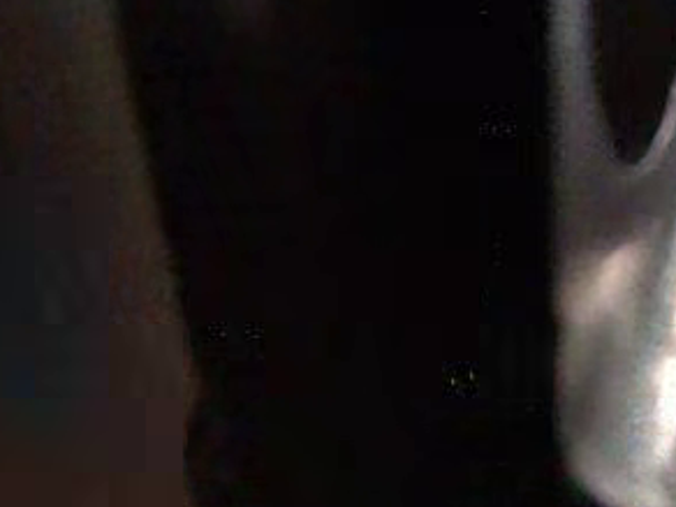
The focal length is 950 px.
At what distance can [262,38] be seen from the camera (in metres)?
0.083

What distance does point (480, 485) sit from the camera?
56 millimetres

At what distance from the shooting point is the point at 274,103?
8.4cm

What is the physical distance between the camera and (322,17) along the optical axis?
0.266 feet

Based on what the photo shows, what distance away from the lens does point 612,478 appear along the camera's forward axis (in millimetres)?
55

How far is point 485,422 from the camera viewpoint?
0.057m

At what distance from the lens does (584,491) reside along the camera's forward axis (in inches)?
2.16
